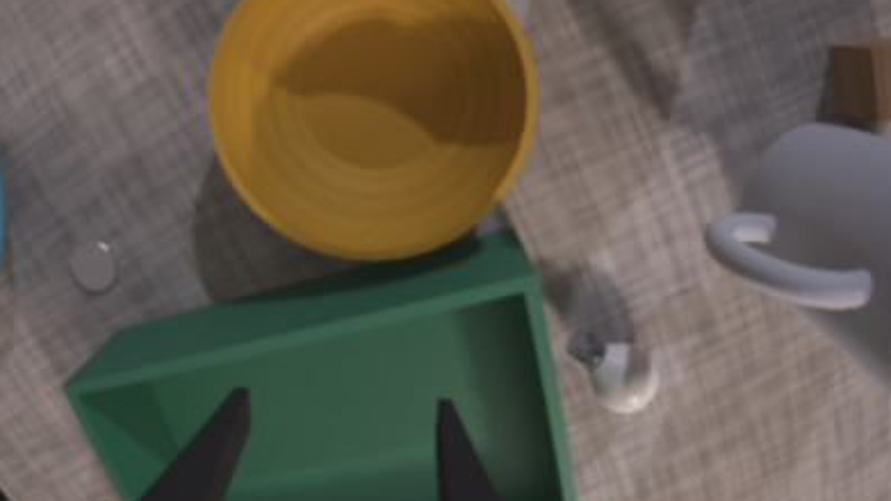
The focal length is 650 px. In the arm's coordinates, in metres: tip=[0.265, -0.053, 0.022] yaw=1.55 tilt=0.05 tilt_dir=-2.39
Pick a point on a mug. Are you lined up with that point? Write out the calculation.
Mug: pixel (889, 244)
Where the gripper would land: (379, 253)
Offset right in the image ≈ 0.143 m
Offset up in the image ≈ 0.042 m
Image right, in the arm's axes = (cos(yaw), sin(yaw)) = (cos(1.55), sin(1.55)) = (0.021, 1.000)
Image up, in the arm's axes = (-sin(yaw), cos(yaw)) = (-1.000, 0.021)
Move = offset right * image right + offset up * image up = 0.143 * (0.021, 1.000) + 0.042 * (-1.000, 0.021) = (-0.039, 0.144) m
New position = tip + move = (0.265, -0.053) + (-0.039, 0.144) = (0.226, 0.091) m
Distance to move = sqrt((-0.039)^2 + 0.144^2) = 0.149 m
Lined up (within 0.02 m)? 0.149 >= 0.02, so no
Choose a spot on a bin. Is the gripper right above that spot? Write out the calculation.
Bin: pixel (349, 447)
Where the gripper would land: (379, 253)
Offset right in the image ≈ -0.010 m
Offset up in the image ≈ -0.087 m
Image right, in the arm's axes = (cos(yaw), sin(yaw)) = (cos(1.55), sin(1.55)) = (0.021, 1.000)
Image up, in the arm's axes = (-sin(yaw), cos(yaw)) = (-1.000, 0.021)
Move = offset right * image right + offset up * image up = -0.010 * (0.021, 1.000) + (-0.087) * (-1.000, 0.021) = (0.087, -0.012) m
New position = tip + move = (0.265, -0.053) + (0.087, -0.012) = (0.352, -0.065) m
Distance to move = sqrt(0.087^2 + (-0.012)^2) = 0.088 m
Lined up (within 0.02 m)? 0.088 >= 0.02, so no
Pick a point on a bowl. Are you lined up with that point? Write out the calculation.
Bowl: pixel (372, 96)
Where the gripper would land: (379, 253)
Offset right in the image ≈ -0.005 m
Offset up in the image ≈ 0.059 m
Image right, in the arm's axes = (cos(yaw), sin(yaw)) = (cos(1.55), sin(1.55)) = (0.021, 1.000)
Image up, in the arm's axes = (-sin(yaw), cos(yaw)) = (-1.000, 0.021)
Move = offset right * image right + offset up * image up = -0.005 * (0.021, 1.000) + 0.059 * (-1.000, 0.021) = (-0.059, -0.004) m
New position = tip + move = (0.265, -0.053) + (-0.059, -0.004) = (0.206, -0.057) m
Distance to move = sqrt((-0.059)^2 + (-0.004)^2) = 0.059 m
Lined up (within 0.02 m)? 0.059 >= 0.02, so no
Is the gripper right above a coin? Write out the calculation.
Coin: pixel (94, 265)
Where the gripper would land: (379, 253)
Offset right in the image ≈ -0.120 m
Offset up in the image ≈ -0.010 m
Image right, in the arm's axes = (cos(yaw), sin(yaw)) = (cos(1.55), sin(1.55)) = (0.021, 1.000)
Image up, in the arm's axes = (-sin(yaw), cos(yaw)) = (-1.000, 0.021)
Move = offset right * image right + offset up * image up = -0.120 * (0.021, 1.000) + (-0.010) * (-1.000, 0.021) = (0.007, -0.120) m
New position = tip + move = (0.265, -0.053) + (0.007, -0.120) = (0.272, -0.173) m
Distance to move = sqrt(0.007^2 + (-0.120)^2) = 0.120 m
Lined up (within 0.02 m)? 0.120 >= 0.02, so no
